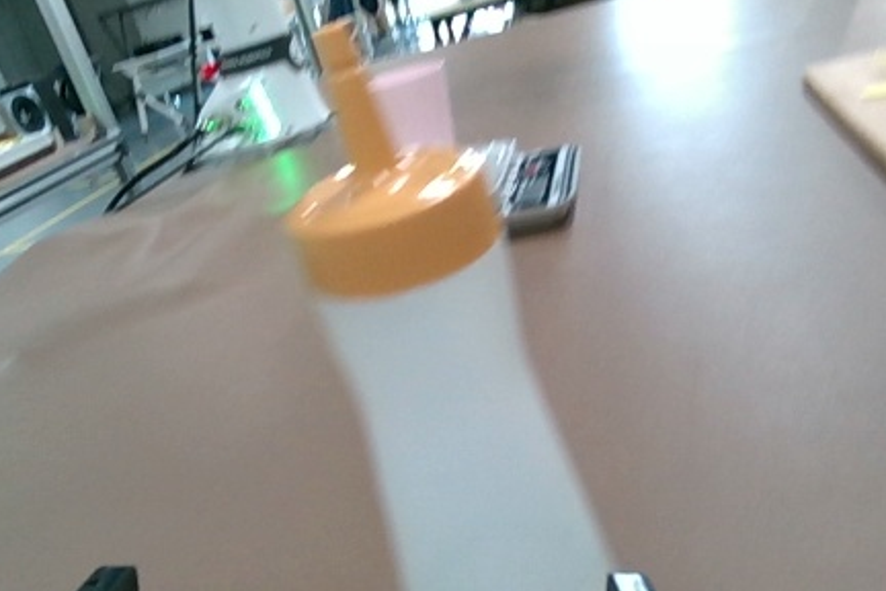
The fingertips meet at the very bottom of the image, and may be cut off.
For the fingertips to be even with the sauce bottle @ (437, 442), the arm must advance 4 cm.
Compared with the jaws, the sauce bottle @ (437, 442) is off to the right.
